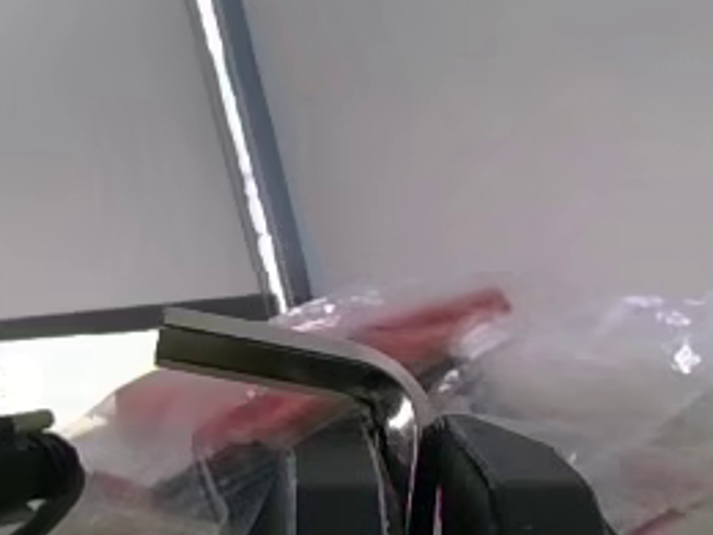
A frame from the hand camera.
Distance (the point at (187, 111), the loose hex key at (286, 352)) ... 81 cm.
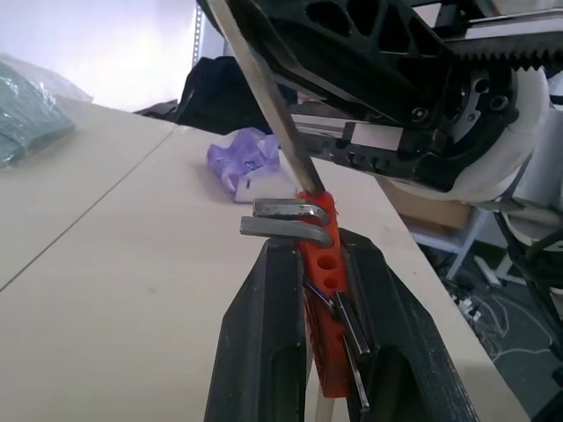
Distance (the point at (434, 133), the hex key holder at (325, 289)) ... 5 cm.
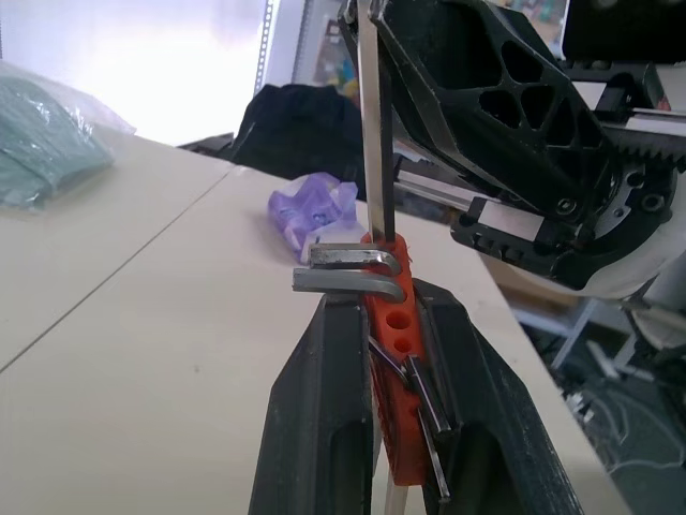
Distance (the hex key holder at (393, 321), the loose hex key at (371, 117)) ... 4 cm.
